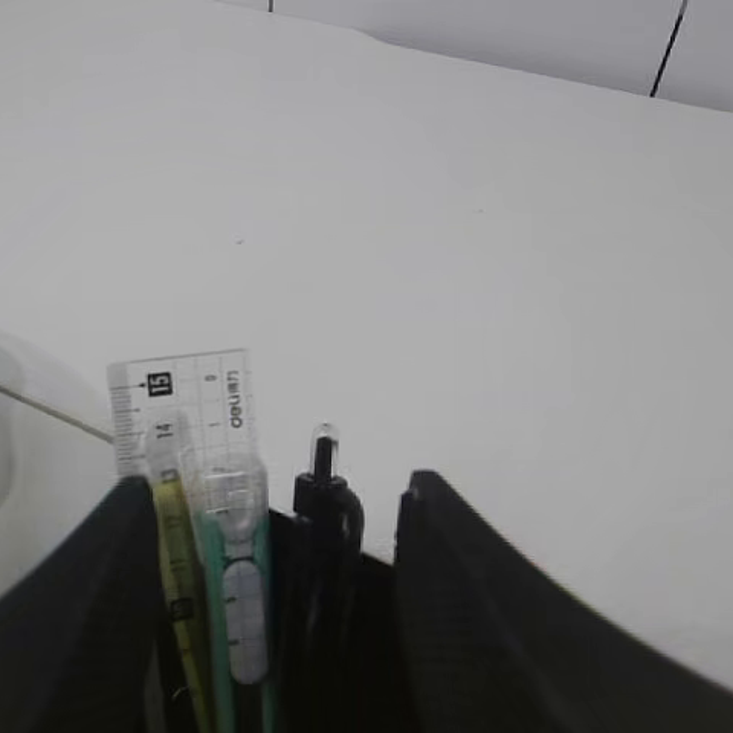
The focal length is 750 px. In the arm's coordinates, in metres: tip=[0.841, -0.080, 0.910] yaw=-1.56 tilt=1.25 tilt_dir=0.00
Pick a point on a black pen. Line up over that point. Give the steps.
Black pen: at (326, 513)
Going straight down, the gripper lands at: (257, 675)
Gap right in the picture ≈ 0.013 m
Gap up in the picture ≈ 0.024 m
Picture right, in the arm's axes = (cos(yaw), sin(yaw)) = (cos(-1.56), sin(-1.56)) = (0.011, -1.000)
Picture up, in the arm's axes = (-sin(yaw), cos(yaw)) = (1.000, 0.011)
Move = gap right · picture right + gap up · picture up = 0.013 · (0.011, -1.000) + 0.024 · (1.000, 0.011) = (0.024, -0.013) m
New position = tip + move = (0.841, -0.080) + (0.024, -0.013) = (0.865, -0.093) m
Length of the move = √(0.024² + (-0.013)²) = 0.027 m
Lined up already (within 0.02 m)? 0.027 ≥ 0.02, so no
